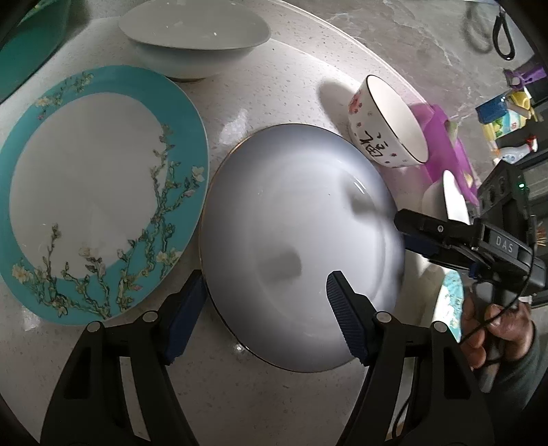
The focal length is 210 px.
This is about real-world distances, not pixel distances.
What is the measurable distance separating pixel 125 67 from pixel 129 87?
0.074 ft

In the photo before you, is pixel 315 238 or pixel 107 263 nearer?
pixel 107 263

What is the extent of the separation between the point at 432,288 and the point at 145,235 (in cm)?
37.5

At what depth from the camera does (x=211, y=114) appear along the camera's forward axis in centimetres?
15.5

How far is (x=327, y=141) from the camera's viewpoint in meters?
0.183

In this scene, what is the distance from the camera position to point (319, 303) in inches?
6.17

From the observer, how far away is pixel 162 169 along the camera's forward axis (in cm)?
12.7

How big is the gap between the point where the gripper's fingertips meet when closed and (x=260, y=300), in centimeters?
1.7

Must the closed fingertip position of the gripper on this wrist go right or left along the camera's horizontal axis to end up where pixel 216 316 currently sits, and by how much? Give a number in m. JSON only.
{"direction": "left", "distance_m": 0.033}

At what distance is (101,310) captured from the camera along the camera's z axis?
0.089 m

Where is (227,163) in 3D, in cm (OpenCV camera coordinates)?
(-2.8, -4.2, 14.3)

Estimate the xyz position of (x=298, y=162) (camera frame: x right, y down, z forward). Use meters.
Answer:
(0.026, -0.050, 0.171)

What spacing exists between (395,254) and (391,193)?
88mm

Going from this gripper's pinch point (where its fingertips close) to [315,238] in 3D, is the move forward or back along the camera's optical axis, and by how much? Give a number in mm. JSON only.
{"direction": "forward", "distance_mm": 38}

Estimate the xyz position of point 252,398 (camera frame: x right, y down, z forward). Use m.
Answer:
(-0.012, 0.138, 0.128)

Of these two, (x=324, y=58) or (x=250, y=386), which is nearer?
(x=250, y=386)

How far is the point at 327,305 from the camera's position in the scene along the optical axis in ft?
0.525

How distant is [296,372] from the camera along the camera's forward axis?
0.142m

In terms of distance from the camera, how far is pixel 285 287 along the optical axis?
0.485 feet

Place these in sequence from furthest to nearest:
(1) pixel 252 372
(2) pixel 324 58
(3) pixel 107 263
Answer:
1. (2) pixel 324 58
2. (1) pixel 252 372
3. (3) pixel 107 263

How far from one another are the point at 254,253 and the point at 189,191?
0.193 ft

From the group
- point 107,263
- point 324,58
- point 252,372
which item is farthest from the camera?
point 324,58

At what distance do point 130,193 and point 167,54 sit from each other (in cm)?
9.7

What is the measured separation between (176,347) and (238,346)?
73 millimetres

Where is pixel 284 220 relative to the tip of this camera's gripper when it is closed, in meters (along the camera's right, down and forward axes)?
(0.013, -0.037, 0.029)

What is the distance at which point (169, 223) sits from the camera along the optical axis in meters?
0.121
